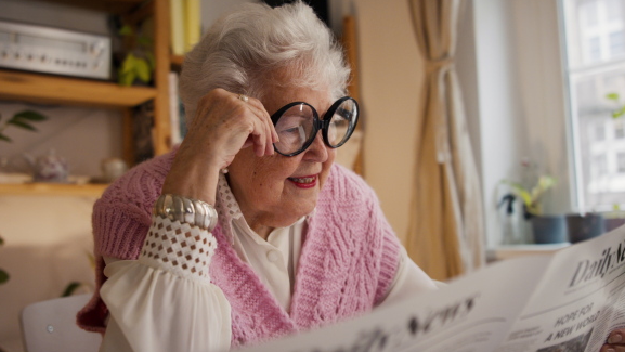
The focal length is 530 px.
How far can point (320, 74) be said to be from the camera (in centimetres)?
104

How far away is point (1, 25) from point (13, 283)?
1.06 metres

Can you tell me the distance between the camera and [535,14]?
8.37ft

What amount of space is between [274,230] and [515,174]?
185 centimetres

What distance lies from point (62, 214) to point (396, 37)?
1.96 m

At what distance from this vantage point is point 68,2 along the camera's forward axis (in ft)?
7.90

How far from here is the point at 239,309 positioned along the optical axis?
0.96m

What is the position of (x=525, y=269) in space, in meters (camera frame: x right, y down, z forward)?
(0.19, 0.08, 0.48)

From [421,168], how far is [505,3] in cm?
92

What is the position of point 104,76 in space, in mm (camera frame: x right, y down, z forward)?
(-867, -415, 2220)

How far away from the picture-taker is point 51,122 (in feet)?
7.80

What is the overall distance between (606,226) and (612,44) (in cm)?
81

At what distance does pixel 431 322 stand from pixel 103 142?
2.35 meters

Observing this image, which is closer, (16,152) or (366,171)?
(16,152)

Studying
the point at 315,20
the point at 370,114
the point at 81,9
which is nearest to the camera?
the point at 315,20

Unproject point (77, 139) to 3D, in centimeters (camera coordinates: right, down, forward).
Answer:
(-108, -17, 244)

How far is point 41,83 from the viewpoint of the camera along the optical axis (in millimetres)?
2084

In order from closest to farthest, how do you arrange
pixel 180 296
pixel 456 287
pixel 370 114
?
pixel 456 287
pixel 180 296
pixel 370 114

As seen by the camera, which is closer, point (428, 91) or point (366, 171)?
point (428, 91)

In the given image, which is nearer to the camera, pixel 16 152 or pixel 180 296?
pixel 180 296

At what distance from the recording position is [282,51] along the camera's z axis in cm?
101

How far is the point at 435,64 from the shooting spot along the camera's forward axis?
8.46ft

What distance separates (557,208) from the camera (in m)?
2.48
